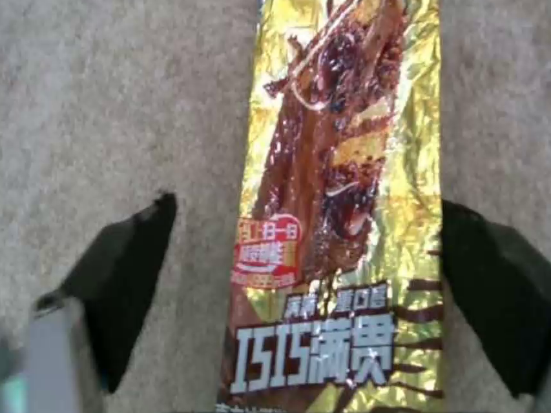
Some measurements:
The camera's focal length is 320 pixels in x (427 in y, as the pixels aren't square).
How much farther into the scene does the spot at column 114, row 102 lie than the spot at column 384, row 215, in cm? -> 4.0 cm
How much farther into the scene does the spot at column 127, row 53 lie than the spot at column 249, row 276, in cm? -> 3.8 cm
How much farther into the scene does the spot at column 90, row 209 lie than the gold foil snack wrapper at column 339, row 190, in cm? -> 2.9 cm
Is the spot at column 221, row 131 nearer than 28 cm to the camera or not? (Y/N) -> Y
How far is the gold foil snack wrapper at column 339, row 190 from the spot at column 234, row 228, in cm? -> 4.4 cm
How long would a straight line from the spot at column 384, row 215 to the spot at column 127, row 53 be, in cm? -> 13.0 cm
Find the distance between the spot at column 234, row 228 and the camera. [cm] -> 12.8 cm
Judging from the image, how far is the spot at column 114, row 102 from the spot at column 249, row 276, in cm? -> 9.5 cm
